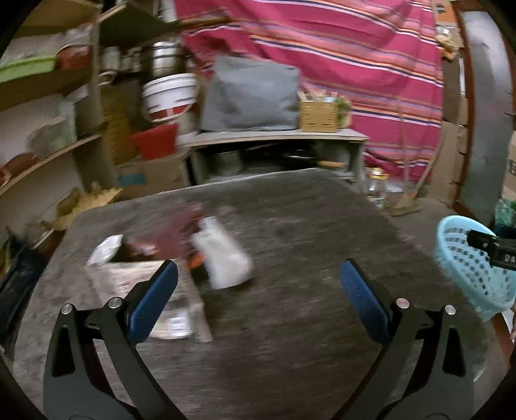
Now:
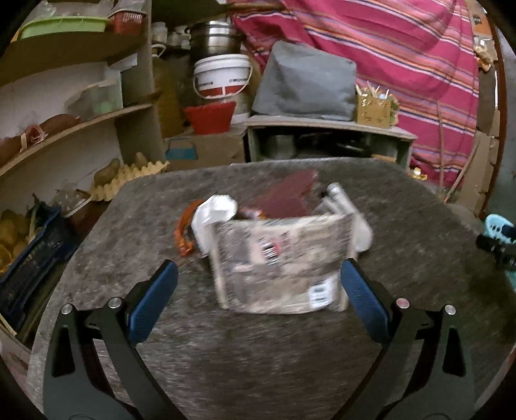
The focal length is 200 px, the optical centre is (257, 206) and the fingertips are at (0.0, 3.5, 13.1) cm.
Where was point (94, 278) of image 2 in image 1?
[49, 301]
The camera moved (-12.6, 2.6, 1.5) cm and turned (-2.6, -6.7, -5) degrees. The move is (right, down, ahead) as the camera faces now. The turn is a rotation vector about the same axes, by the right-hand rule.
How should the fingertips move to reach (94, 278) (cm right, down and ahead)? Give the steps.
Same point in image 1: (49, 301)
Lens distortion: too large to triangulate
Depth by eye: about 19.3 cm
Right of the camera: about -22.8 cm
Down from the camera: about 10.0 cm
From the fingertips = (right, down, depth) - fingertips = (-22.8, 10.0, 19.3) - (0.0, 3.5, 13.1) = (-22.8, 6.5, 6.2) cm
If I closed now, would that point be between the fingertips? no
